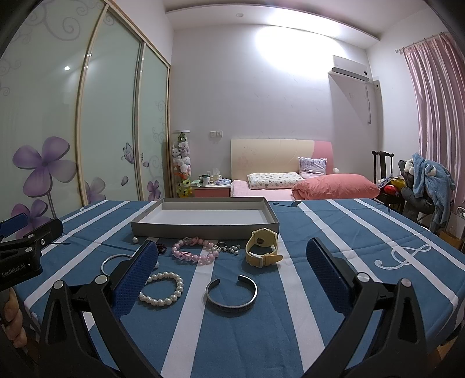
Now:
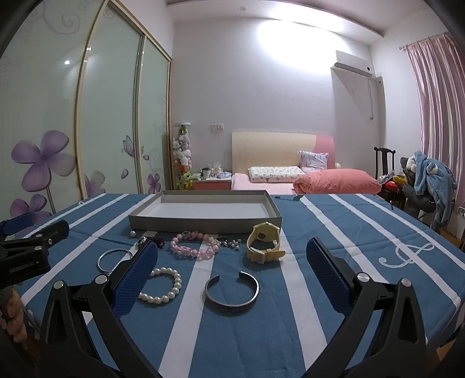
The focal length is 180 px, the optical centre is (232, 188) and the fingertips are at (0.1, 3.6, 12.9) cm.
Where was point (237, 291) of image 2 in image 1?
[236, 293]
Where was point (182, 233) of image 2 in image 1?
[183, 239]
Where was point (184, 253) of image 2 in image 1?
[185, 259]
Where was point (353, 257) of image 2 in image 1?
[349, 260]
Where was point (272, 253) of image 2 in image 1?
[270, 258]
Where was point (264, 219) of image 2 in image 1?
[263, 225]
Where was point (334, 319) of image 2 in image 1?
[331, 318]
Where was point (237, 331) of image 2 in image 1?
[236, 331]
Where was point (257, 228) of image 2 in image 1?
[256, 233]
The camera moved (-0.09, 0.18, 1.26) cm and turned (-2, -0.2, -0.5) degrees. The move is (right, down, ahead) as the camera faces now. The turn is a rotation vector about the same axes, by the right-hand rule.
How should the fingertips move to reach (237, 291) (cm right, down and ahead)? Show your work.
In image 1: (236, 293)
Lens distortion: too large to triangulate
Depth by eye ≈ 20.0 cm
Right of the camera ≈ 0.6 cm
Down from the camera ≈ 12.9 cm
From the fingertips = (right, down, depth) − fingertips = (0.6, 12.9, 20.0) − (0.1, 3.6, 12.9) = (0.5, 9.3, 7.1) cm
Between the fingers? no
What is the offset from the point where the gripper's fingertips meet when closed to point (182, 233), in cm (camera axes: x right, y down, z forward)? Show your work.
In image 1: (183, 239)
Lens distortion: small
With the camera's turn undone = (183, 239) rotated by (2, 0.2, 0.5) degrees = (184, 232)
Disparity in x = 184 − 182 = 2 px, too small to triangulate
Depth by eye ≈ 32.6 cm
Right of the camera ≈ -9.5 cm
Down from the camera ≈ 8.6 cm
From the fingertips = (right, down, depth) − fingertips = (-9.5, 8.6, 32.6) − (0.1, 3.6, 12.9) = (-9.6, 5.0, 19.7) cm
Between the fingers? no
